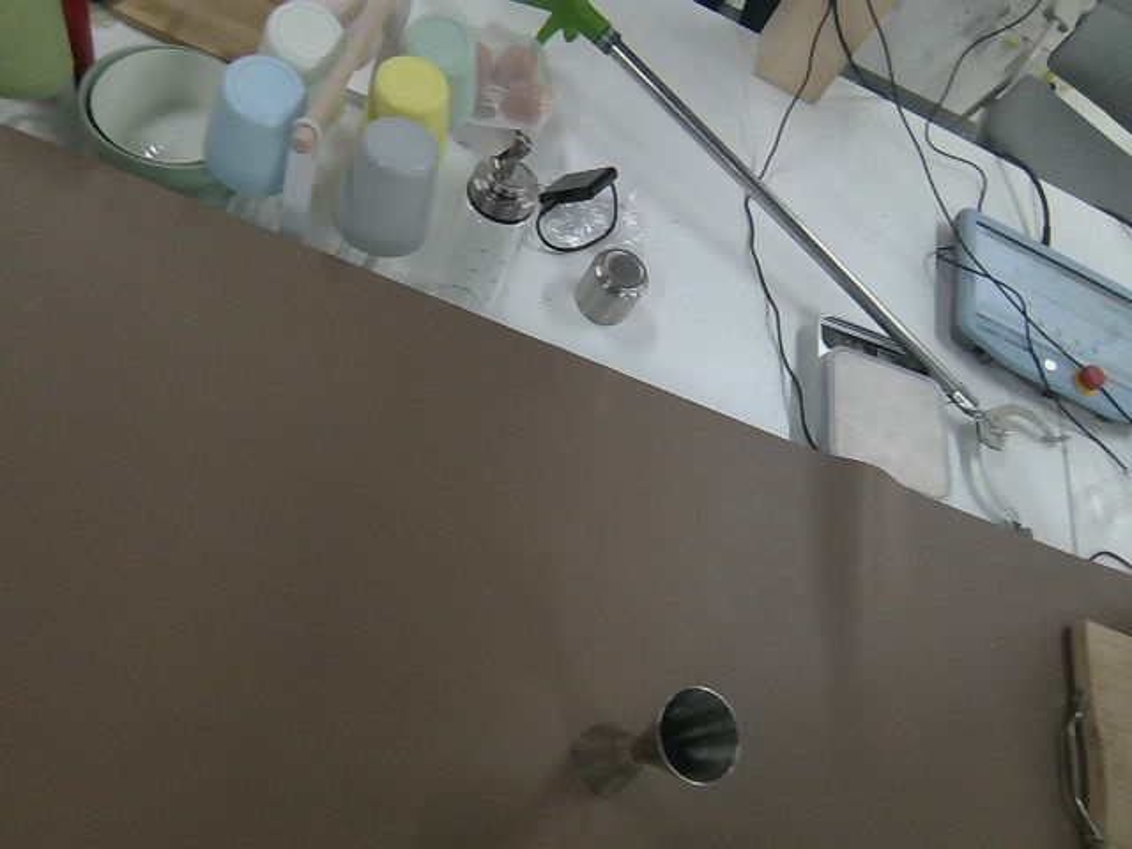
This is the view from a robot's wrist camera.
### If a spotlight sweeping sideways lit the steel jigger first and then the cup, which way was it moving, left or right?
left

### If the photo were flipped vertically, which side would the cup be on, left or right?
left

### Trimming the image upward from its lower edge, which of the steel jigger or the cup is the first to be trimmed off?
the steel jigger

